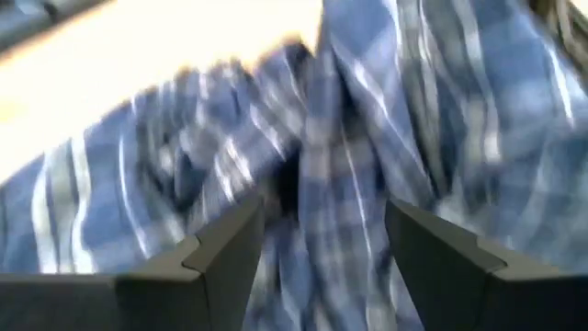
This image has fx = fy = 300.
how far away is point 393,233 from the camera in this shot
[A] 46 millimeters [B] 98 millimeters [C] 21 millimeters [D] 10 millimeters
B
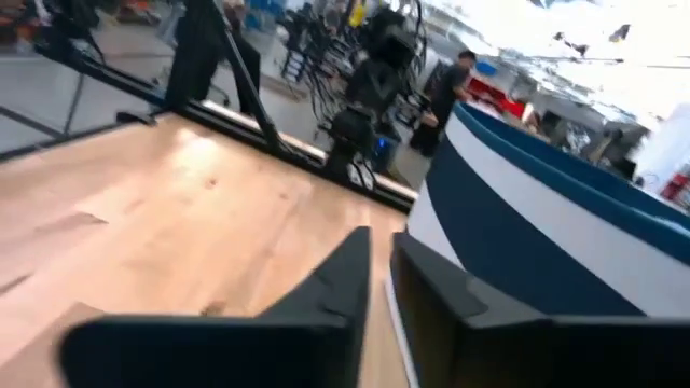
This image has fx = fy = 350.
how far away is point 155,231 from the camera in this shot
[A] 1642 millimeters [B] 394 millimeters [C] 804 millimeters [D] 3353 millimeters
B
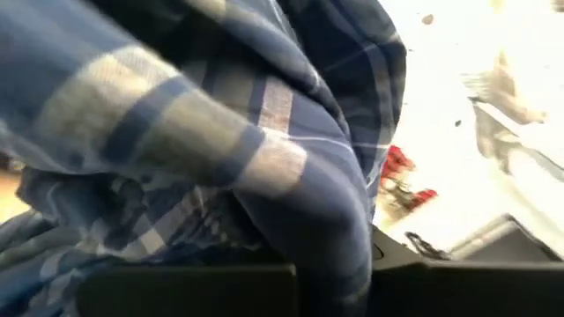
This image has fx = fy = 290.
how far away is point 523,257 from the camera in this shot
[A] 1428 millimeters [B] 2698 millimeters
B
